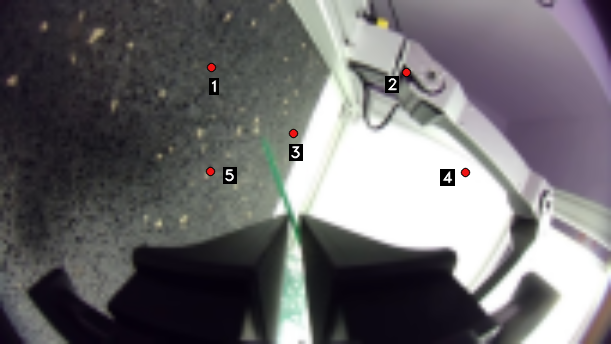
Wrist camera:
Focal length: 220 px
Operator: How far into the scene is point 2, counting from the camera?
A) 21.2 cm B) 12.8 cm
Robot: A)
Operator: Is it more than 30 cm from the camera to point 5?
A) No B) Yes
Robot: A)
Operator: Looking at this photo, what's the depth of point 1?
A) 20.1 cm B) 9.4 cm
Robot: B)
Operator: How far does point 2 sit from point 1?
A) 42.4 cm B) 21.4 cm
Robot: B)
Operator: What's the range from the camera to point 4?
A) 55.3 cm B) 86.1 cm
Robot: A)
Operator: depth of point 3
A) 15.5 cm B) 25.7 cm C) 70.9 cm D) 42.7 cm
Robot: B)
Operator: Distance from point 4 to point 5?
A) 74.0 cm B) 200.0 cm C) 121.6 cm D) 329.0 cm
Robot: A)
